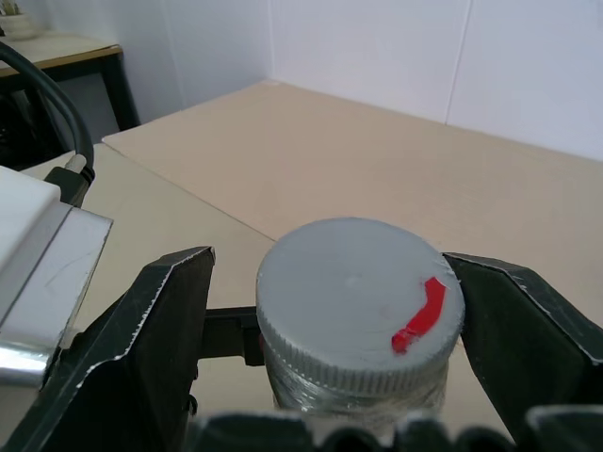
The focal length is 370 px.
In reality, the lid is 4.3 cm wide.
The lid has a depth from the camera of 7.4 cm.
